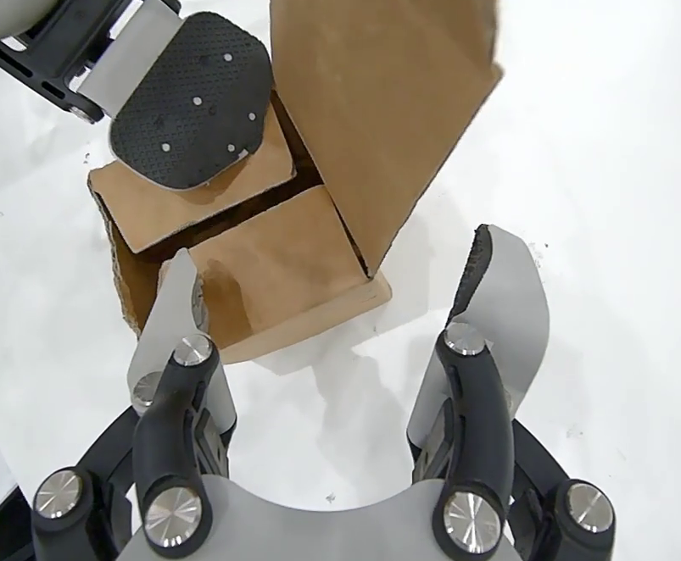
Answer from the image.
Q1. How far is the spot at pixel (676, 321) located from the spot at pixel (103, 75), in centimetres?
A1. about 23.3 cm

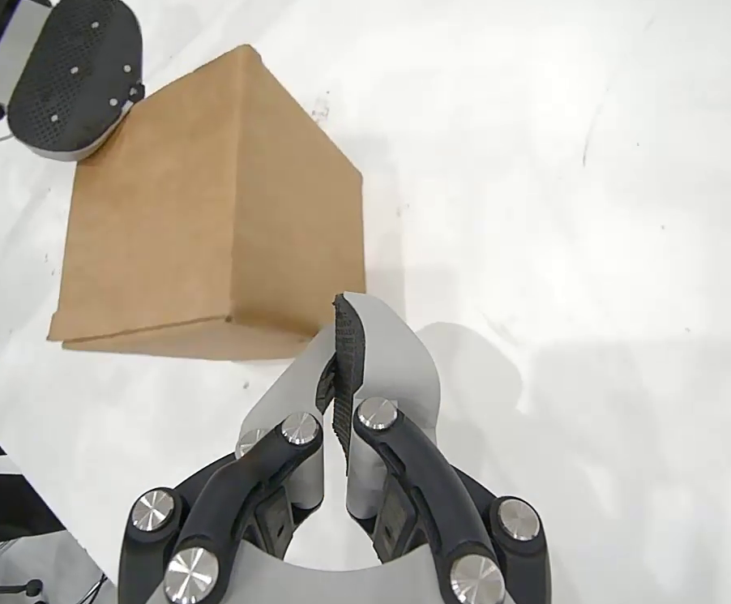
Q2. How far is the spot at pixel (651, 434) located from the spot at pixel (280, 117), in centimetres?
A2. about 15.1 cm

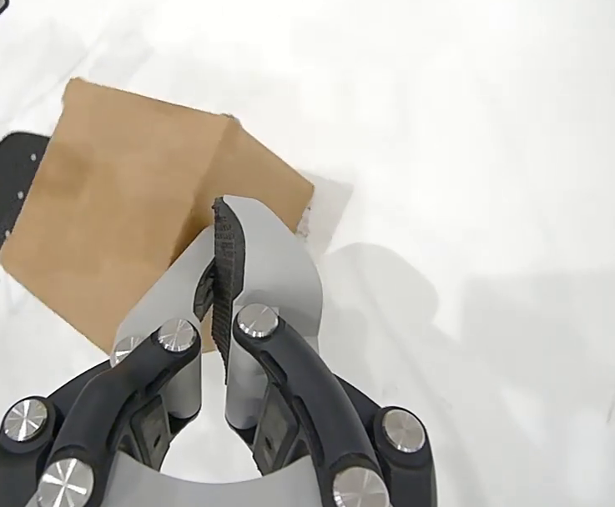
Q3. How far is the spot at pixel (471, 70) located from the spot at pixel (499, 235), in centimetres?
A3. about 6.7 cm

